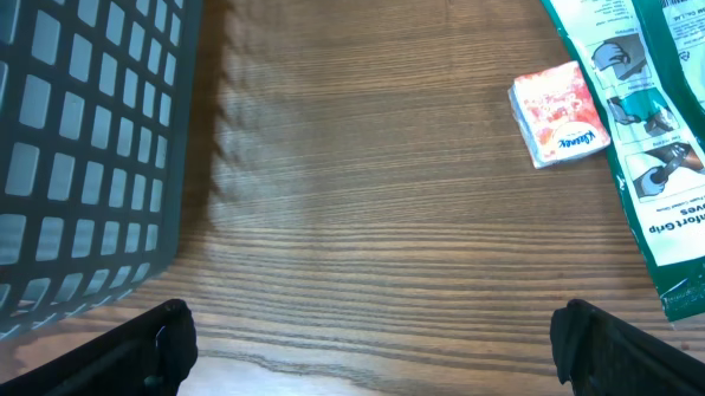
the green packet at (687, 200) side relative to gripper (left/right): right
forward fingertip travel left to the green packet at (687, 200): 172 mm
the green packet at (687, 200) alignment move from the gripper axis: 224 mm to the right, 59 mm down
